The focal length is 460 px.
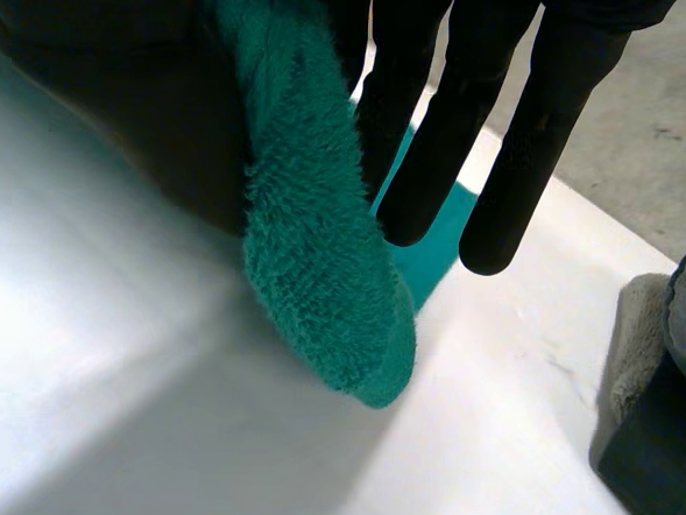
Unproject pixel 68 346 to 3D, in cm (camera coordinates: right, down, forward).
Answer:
(-9.2, 3.0, 15.3)

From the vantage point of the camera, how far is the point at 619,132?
0.55 meters

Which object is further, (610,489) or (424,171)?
(610,489)

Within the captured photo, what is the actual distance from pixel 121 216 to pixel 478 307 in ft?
0.66

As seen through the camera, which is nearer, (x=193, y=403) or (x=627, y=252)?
(x=193, y=403)

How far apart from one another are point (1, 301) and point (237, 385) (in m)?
0.09

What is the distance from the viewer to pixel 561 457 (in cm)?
21.7

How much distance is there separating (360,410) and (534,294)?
192 mm

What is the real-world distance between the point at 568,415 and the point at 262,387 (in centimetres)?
17.0

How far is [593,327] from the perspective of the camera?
0.33 m

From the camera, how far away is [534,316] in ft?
0.99

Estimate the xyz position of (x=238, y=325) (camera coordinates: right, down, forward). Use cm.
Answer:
(-4.3, 2.8, 18.8)

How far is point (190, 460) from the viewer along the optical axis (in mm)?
143

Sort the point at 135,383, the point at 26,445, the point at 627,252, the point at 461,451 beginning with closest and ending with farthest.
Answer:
the point at 26,445
the point at 135,383
the point at 461,451
the point at 627,252

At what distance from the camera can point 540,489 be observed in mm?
197

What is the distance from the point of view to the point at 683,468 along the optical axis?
0.20 meters

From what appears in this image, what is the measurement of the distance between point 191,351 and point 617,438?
0.20 metres

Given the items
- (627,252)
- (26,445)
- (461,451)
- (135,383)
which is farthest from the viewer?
(627,252)

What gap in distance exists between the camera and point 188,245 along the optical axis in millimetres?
206

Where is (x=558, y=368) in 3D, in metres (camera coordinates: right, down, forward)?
(0.128, 0.066, 0.270)

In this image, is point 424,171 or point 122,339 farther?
point 122,339

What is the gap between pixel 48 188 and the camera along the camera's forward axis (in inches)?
7.78

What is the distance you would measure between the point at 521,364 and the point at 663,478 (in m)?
0.08
